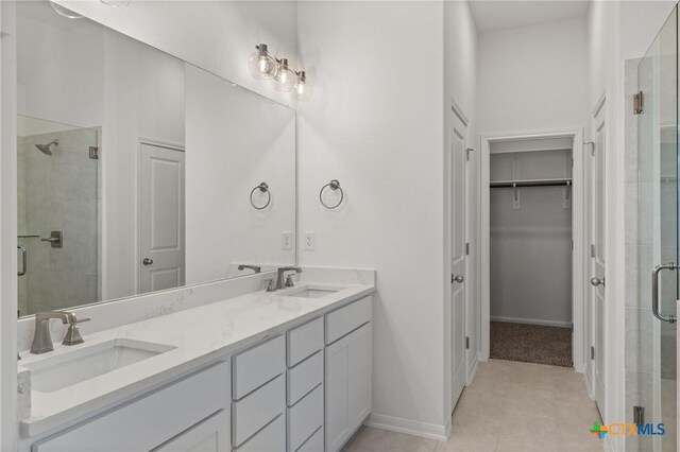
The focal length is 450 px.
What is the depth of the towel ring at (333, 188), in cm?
292.6
